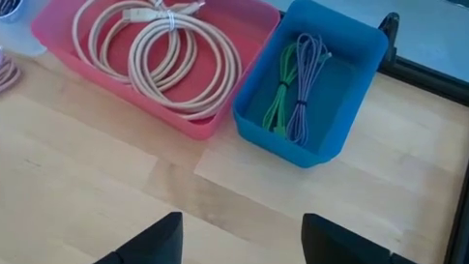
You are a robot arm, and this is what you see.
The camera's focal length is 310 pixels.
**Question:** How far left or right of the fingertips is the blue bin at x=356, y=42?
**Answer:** right: 169 mm

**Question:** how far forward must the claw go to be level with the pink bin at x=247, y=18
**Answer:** 384 mm

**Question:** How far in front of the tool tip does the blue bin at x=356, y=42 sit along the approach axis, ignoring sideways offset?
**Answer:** 341 mm

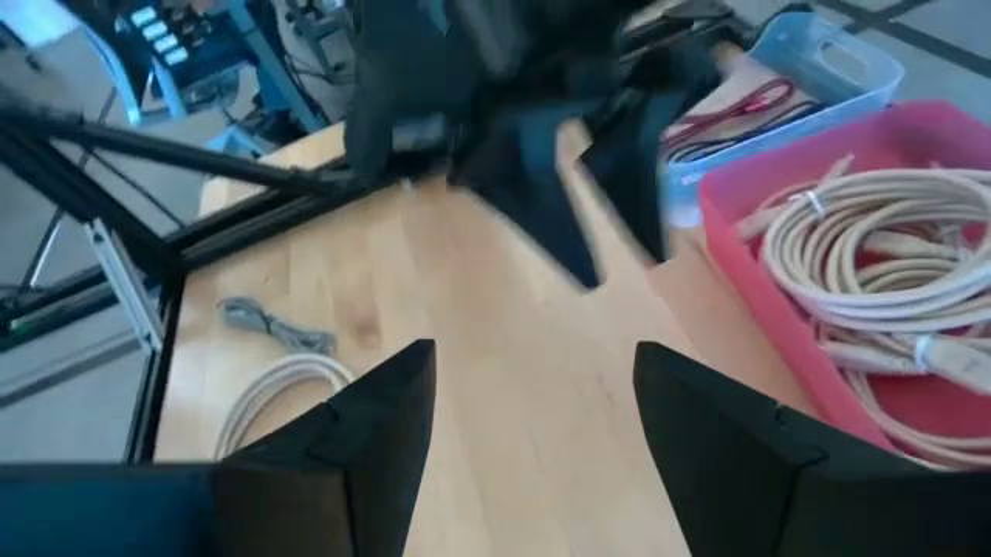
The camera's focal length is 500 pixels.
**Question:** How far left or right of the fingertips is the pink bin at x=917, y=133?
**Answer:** right: 317 mm

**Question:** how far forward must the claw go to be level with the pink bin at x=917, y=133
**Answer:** 305 mm

